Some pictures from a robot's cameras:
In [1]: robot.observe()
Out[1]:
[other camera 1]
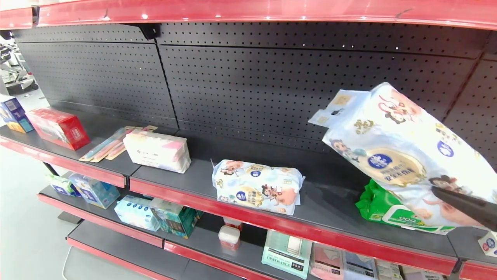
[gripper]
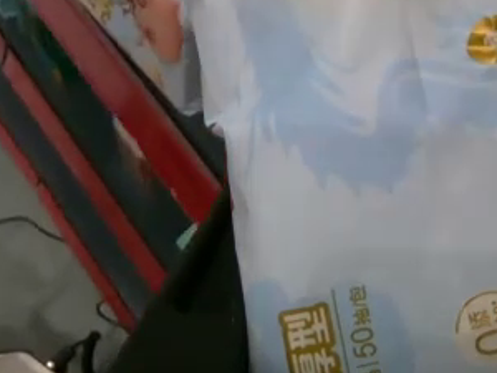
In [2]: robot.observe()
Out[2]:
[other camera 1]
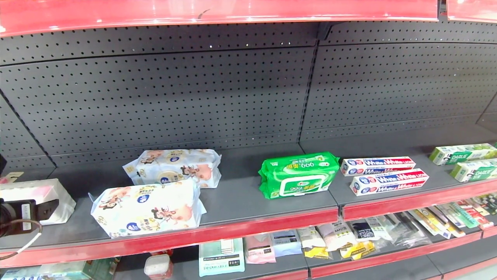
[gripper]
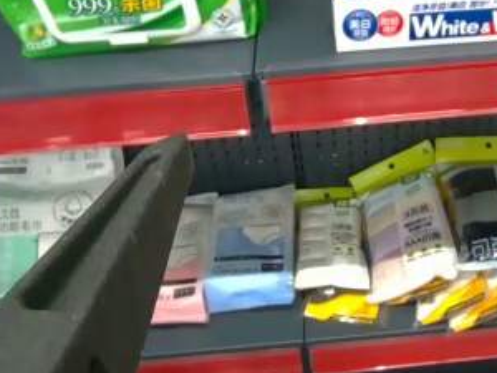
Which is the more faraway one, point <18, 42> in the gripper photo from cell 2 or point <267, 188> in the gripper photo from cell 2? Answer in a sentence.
That would be point <267, 188> in the gripper photo from cell 2.
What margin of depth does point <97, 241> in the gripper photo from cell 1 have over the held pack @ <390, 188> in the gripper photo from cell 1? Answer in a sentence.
It's 111.7 centimetres deeper.
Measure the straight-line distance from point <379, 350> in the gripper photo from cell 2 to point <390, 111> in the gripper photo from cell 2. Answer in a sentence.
I'd say 40.3 centimetres.
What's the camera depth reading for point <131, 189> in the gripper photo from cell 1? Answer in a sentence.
It's 84.0 centimetres away.
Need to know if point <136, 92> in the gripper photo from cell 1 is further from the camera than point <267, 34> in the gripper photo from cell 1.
Yes.
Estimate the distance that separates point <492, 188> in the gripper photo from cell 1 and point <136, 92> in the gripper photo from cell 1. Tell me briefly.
Approximately 39.2 centimetres.
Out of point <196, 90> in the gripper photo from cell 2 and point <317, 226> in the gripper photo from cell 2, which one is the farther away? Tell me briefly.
Point <317, 226> in the gripper photo from cell 2.
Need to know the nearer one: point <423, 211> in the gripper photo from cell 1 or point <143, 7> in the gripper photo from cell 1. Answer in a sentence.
The closer one is point <423, 211> in the gripper photo from cell 1.
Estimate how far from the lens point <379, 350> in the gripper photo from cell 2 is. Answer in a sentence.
It's about 69.5 centimetres away.
